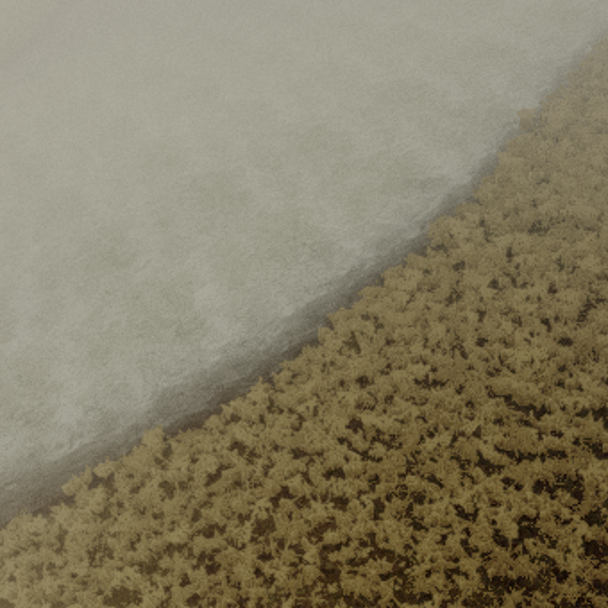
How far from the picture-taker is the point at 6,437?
14.9m

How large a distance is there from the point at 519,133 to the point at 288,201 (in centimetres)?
876

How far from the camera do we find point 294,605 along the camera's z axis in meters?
10.6

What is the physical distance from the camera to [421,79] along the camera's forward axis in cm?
2832

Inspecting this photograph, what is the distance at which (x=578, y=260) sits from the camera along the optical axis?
1646 centimetres

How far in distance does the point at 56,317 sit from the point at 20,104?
23.2 m

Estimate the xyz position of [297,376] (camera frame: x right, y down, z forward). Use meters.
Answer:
(-0.22, 1.91, 14.82)

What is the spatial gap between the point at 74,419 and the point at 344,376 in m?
7.46

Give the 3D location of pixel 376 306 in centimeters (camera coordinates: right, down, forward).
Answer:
(190, 12, 1608)

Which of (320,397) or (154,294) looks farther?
(154,294)

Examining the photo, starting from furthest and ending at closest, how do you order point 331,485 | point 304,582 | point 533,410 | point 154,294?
point 154,294 → point 533,410 → point 331,485 → point 304,582

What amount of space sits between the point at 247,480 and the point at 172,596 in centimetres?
299

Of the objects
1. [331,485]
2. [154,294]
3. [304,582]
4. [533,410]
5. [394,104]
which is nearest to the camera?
[304,582]

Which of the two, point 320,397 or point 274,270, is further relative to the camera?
point 274,270

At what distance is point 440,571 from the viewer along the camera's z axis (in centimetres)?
1064

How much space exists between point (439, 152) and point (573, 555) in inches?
619

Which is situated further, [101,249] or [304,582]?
[101,249]

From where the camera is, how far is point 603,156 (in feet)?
65.1

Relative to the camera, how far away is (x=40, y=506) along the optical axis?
1286 centimetres

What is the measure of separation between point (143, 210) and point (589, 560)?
19141 millimetres

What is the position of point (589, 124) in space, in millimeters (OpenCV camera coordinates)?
(9740, -6156, 21716)

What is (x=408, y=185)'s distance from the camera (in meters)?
21.4
